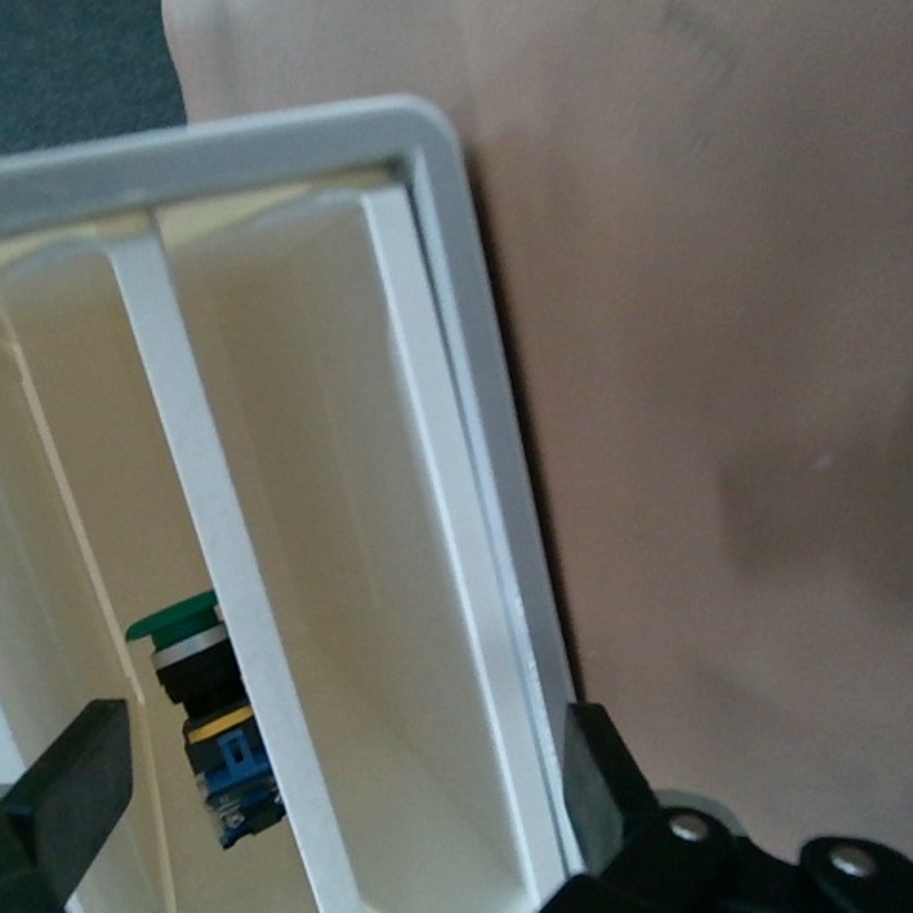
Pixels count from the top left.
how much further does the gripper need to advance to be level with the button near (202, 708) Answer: 7.6 cm.
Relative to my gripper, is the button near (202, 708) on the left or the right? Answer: Left.
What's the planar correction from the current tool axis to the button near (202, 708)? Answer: Left by 5.3 cm, down by 2.5 cm.
